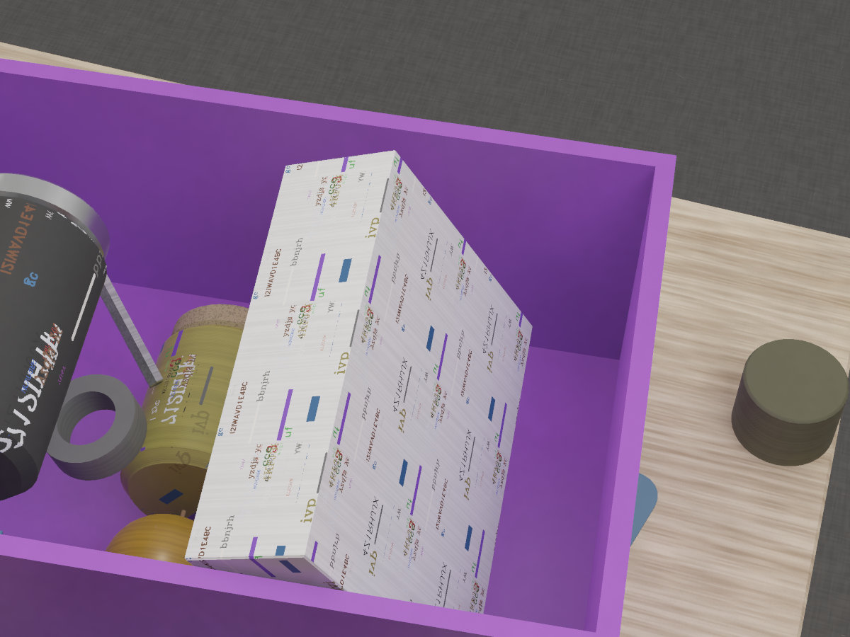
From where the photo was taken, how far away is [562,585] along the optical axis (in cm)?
100.5

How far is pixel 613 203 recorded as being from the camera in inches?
39.31

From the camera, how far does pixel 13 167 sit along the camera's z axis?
1.060m

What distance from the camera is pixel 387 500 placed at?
2.792 feet

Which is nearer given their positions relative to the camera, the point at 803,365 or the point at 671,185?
the point at 671,185

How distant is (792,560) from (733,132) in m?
1.107

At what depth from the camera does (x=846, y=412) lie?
6.010 feet

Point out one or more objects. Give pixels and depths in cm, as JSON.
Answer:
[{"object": "cylinder", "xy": [789, 402], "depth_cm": 103.6}]

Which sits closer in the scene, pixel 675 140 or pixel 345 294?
pixel 345 294

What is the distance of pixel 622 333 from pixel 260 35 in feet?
3.786

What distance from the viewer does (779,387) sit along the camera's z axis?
41.04 inches

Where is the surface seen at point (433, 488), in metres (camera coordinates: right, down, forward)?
(0.004, 0.081, 0.893)

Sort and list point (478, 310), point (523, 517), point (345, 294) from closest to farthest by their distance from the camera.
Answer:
point (345, 294), point (478, 310), point (523, 517)

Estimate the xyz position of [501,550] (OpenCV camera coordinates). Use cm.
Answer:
(4.2, 12.7, 101.7)

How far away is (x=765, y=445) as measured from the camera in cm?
105.3

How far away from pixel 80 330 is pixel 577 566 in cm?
30.2

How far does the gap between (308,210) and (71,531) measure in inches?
9.87

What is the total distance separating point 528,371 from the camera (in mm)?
1094
